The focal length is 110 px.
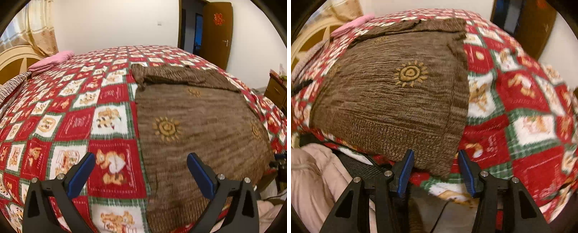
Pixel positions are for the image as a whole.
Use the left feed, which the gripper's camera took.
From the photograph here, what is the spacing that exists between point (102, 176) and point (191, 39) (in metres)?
4.81

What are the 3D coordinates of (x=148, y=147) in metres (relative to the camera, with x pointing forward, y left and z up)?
(0.170, -0.013, -0.040)

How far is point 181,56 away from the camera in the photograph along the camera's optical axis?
2.146 ft

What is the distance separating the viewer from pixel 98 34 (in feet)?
4.79

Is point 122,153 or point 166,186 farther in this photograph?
point 122,153

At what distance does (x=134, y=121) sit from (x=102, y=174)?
0.11m

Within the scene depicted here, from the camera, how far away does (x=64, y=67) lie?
0.63m

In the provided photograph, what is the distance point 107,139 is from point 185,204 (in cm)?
16.3

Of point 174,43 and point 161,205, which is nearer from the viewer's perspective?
point 161,205

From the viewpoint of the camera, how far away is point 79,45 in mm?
1469

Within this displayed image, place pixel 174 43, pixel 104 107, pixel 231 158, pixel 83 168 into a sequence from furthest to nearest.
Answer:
pixel 174 43 → pixel 104 107 → pixel 231 158 → pixel 83 168

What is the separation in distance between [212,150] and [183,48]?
447.0 cm

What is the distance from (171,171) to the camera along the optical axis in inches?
5.69

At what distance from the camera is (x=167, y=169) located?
0.15 m

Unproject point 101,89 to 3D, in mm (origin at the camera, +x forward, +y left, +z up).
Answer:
(305, 116, 97)

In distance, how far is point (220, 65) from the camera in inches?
67.98

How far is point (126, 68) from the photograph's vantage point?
0.42 meters
